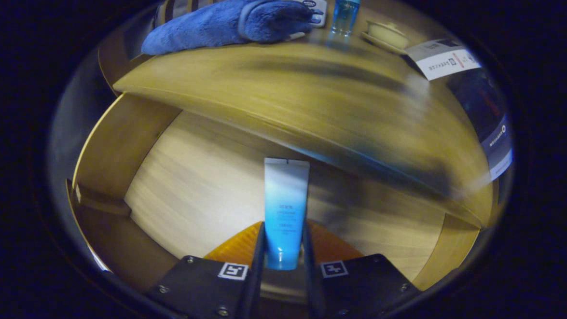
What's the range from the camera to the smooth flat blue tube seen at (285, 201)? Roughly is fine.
11 centimetres

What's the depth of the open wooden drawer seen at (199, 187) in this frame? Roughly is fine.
15 centimetres

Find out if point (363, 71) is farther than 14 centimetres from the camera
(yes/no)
no

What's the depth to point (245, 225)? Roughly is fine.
14 centimetres

